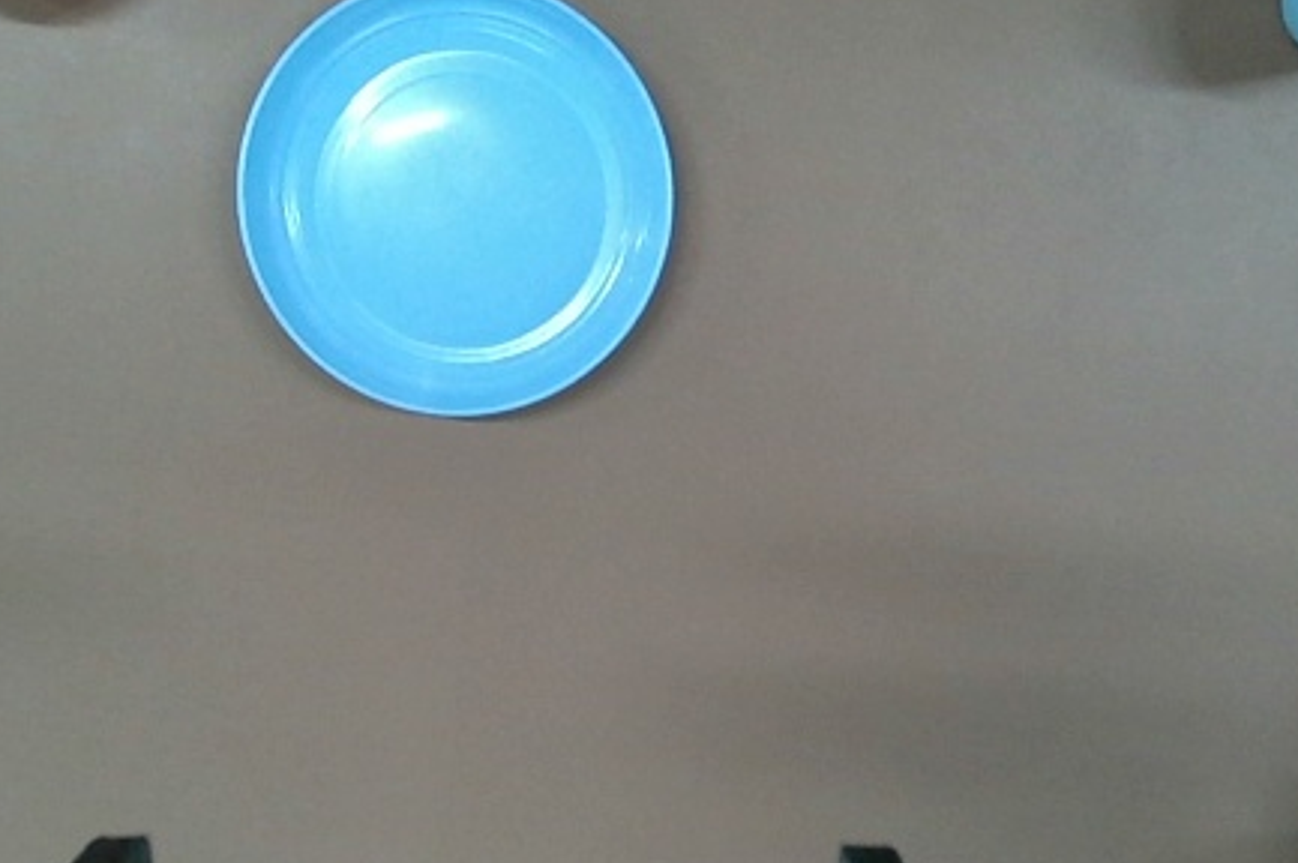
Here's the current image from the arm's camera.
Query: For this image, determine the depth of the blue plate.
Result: 54.2 centimetres
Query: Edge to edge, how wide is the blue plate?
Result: 19.8 centimetres
